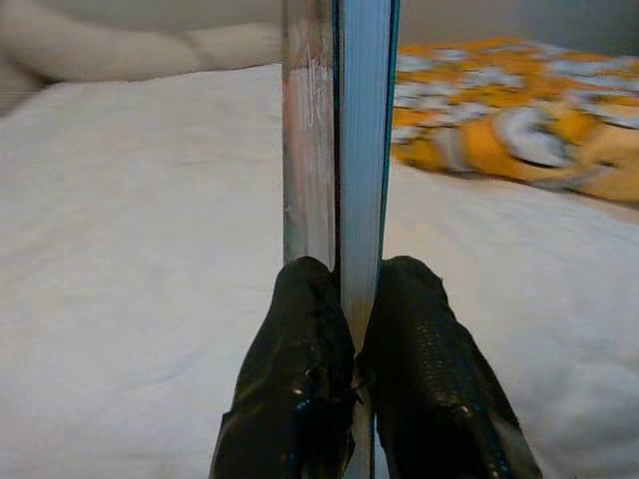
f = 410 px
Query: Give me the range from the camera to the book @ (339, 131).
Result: ~3 inches
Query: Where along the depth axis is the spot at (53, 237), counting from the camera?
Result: ~20 inches
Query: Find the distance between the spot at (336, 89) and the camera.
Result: ~3 inches
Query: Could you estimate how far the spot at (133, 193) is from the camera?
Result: ~23 inches
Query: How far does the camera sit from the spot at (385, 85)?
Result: ~3 inches
